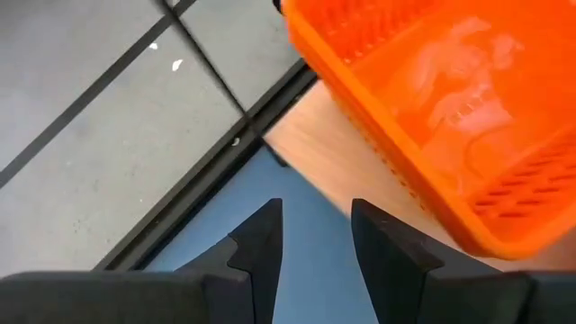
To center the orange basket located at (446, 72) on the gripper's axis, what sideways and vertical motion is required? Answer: It's 2.7 in right and 1.9 in up.
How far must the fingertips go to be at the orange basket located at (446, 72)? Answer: Close to 4.0 in.
